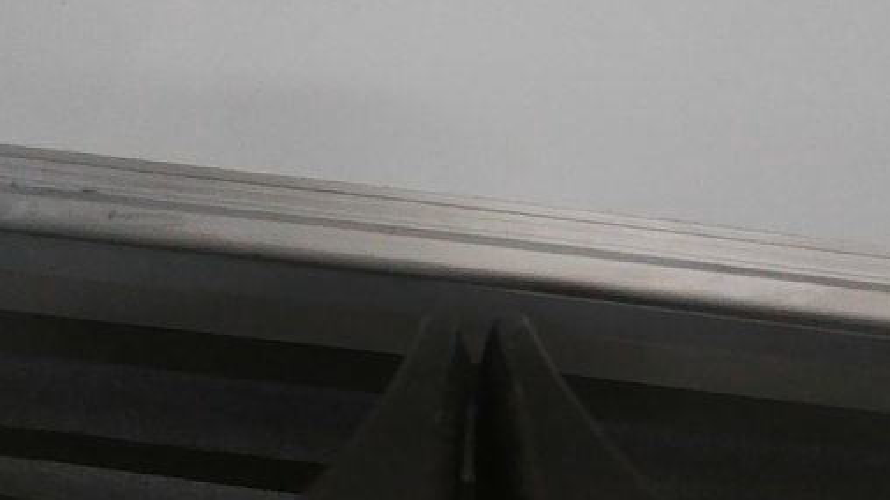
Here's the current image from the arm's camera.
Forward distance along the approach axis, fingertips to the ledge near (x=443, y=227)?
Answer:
Approximately 3.6 inches
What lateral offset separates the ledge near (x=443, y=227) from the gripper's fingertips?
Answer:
Left by 0.3 inches
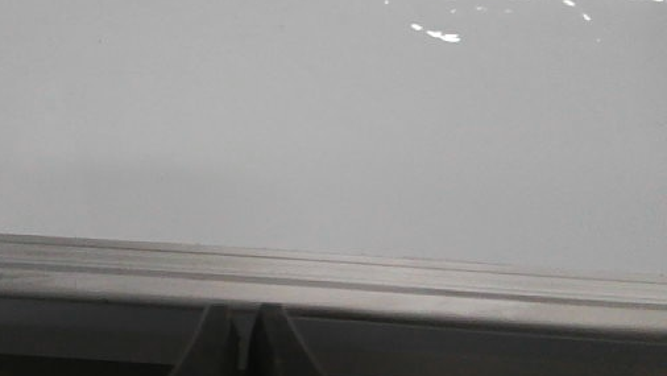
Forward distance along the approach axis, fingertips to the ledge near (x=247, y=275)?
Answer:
Approximately 3.6 inches
